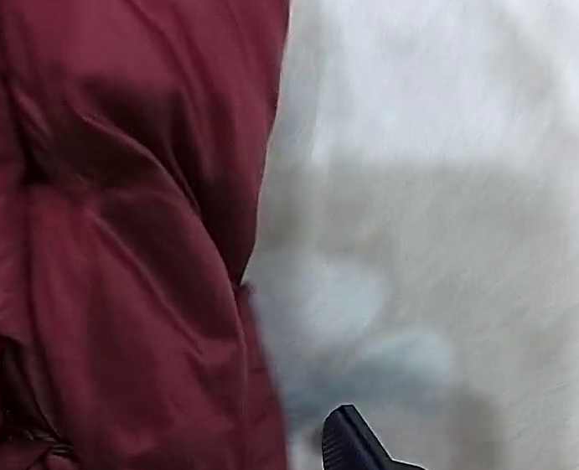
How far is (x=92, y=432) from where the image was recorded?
0.09 metres

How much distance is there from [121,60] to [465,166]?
95 mm

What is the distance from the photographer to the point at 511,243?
13.6 cm

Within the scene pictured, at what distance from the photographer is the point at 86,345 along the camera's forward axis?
0.313ft

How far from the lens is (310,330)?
138mm

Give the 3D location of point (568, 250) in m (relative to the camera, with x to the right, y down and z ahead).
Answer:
(0.082, 0.002, 0.135)

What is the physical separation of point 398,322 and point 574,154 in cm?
7.5

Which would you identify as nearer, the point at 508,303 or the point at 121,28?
the point at 121,28

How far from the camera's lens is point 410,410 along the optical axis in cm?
13.1

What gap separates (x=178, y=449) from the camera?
0.09 metres

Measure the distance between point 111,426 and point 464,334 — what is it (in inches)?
3.62

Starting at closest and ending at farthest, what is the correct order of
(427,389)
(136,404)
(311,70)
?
(136,404) < (427,389) < (311,70)

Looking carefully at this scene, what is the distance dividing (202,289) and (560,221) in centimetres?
10.4

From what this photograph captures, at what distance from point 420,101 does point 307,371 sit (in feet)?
0.27

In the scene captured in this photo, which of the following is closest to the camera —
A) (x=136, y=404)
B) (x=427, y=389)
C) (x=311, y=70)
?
(x=136, y=404)

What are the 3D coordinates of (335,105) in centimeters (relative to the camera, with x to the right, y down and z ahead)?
(1.5, -3.8, 15.0)

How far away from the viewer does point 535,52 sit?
145mm

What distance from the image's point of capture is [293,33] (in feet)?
0.52

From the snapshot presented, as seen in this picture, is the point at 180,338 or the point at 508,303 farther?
the point at 508,303

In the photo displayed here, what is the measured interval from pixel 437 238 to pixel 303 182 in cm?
4.0

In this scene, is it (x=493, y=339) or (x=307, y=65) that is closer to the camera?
(x=493, y=339)

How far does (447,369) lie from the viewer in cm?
13.1

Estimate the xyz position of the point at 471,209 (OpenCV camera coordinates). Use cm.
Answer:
(5.1, -0.8, 13.9)
